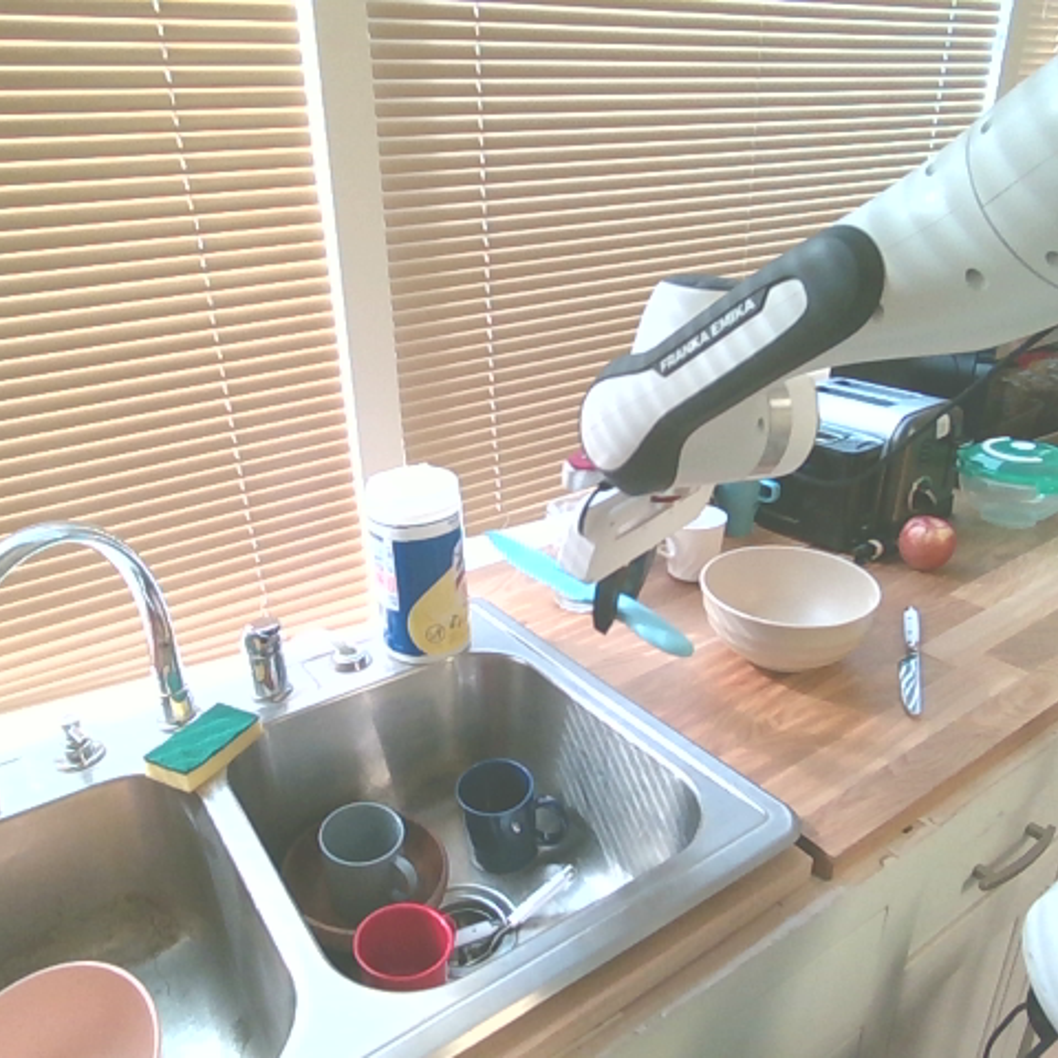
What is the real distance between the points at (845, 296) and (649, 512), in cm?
34.9
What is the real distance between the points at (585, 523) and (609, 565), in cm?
6.0
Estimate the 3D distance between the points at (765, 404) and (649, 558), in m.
0.260
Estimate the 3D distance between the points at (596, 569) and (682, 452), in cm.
18.7
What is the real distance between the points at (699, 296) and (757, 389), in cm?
17.1
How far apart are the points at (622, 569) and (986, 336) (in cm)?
40.3
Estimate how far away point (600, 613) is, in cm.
86.4
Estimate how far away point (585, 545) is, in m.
0.739
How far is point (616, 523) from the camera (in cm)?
74.2
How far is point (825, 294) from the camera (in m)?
0.463
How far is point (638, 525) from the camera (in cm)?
77.7
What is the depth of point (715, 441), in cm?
60.5
